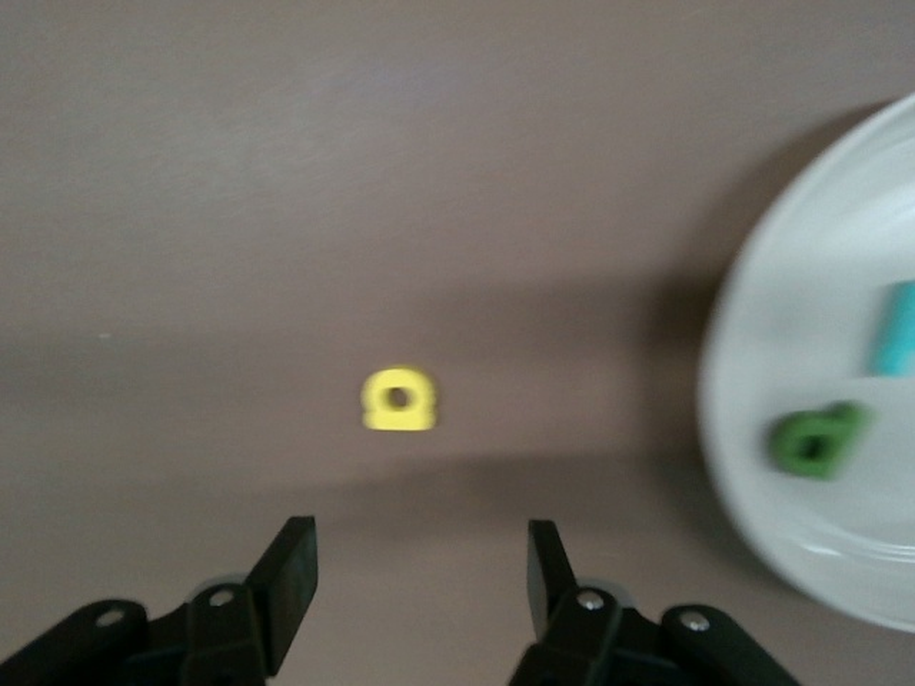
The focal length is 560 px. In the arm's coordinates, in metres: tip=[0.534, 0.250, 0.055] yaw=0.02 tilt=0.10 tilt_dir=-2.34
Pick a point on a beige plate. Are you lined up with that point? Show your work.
Beige plate: at (801, 329)
Where the gripper would land: (444, 462)
Error right in the image: about 0.131 m
Error up in the image: about 0.056 m
Image right, in the arm's axes = (cos(yaw), sin(yaw)) = (cos(0.02), sin(0.02)) = (1.000, 0.020)
Image up, in the arm's axes = (-sin(yaw), cos(yaw)) = (-0.020, 1.000)
Move = error right * image right + error up * image up = 0.131 * (1.000, 0.020) + 0.056 * (-0.020, 1.000) = (0.130, 0.059) m
Goal = tip + move = (0.534, 0.250) + (0.130, 0.059) = (0.664, 0.309) m
Length of the move = sqrt(0.130^2 + 0.059^2) = 0.143 m
Lined up (within 0.02 m)? 0.143 >= 0.02, so no
